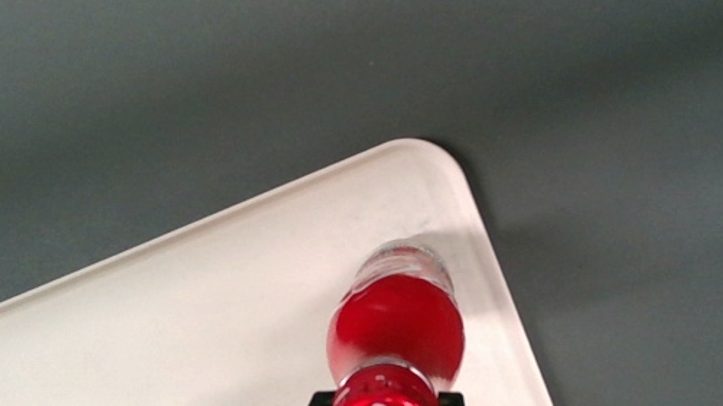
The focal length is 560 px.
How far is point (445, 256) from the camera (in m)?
0.33
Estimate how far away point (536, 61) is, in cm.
31.1
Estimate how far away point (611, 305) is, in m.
0.33
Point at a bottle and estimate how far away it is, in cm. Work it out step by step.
Position in the image: (397, 322)
Opposite edges: (328, 349), (450, 384)
Size in the image = sqrt((450 - 328)**2 + (384 - 349)**2) = 127 px
True size ~ 4.2 cm
Distance from the camera = focal length * true size / size in the image = 560 * 4.2 / 127 = 18.5 cm
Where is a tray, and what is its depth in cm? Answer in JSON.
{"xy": [175, 354], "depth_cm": 34.2}
